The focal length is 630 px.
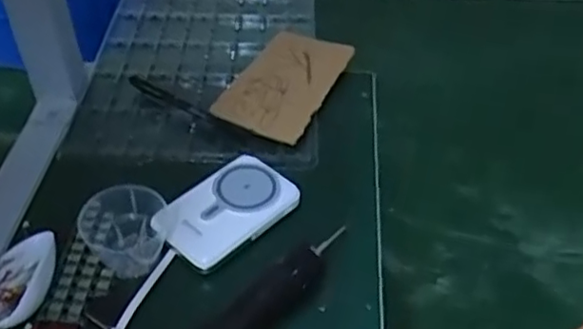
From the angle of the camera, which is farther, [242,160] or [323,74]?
[323,74]

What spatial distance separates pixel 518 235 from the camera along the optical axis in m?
1.454

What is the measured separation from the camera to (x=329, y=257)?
0.484m

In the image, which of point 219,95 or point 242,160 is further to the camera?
point 219,95

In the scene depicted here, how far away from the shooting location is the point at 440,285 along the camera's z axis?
137.1 centimetres

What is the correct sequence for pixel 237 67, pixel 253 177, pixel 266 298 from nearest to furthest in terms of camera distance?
pixel 266 298
pixel 253 177
pixel 237 67

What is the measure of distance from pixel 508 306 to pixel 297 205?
3.240 ft

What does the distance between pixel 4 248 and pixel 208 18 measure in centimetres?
38.0

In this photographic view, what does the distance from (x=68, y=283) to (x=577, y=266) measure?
124.4cm

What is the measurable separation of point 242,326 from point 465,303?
101.0 centimetres

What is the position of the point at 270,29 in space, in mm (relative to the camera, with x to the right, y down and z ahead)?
(-25, -159, 736)

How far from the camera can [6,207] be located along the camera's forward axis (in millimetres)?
530

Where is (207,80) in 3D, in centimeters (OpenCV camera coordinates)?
(-8.9, -9.0, 66.9)

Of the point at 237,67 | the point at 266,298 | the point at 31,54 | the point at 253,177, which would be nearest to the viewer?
the point at 266,298

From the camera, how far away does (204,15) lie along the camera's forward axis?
75.3cm

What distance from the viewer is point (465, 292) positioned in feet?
4.459

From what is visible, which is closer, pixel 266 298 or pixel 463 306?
pixel 266 298

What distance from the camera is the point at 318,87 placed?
64.2 cm

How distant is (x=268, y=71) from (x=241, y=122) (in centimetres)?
8.4

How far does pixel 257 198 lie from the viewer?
521mm

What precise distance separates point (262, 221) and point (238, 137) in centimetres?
12.3

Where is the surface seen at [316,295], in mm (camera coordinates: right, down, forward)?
(18, 97, 463)

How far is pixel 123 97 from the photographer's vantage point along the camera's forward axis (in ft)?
2.073
